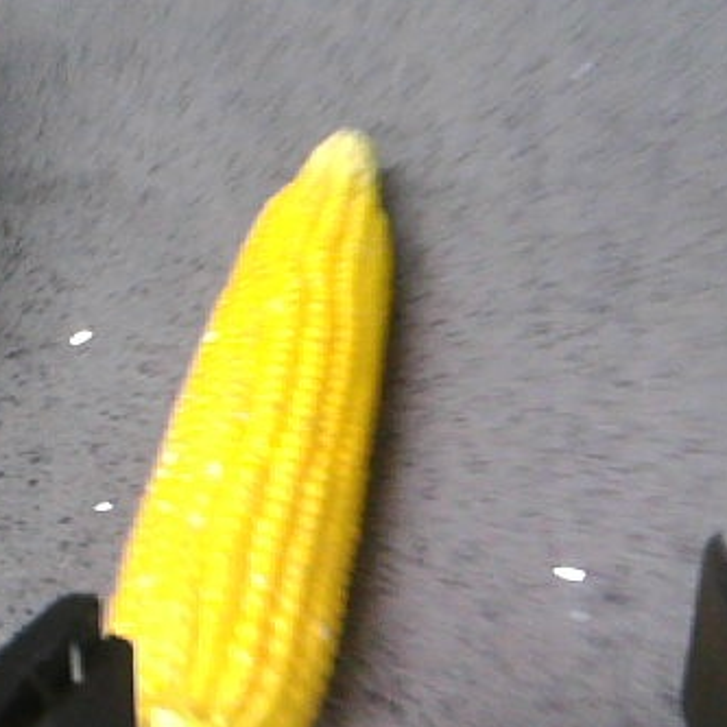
- Align with the corn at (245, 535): left or right?
= left
- Give the along-axis distance from the fingertip plane to the corn. In millimeters, please. A rough figure will do.
= 113
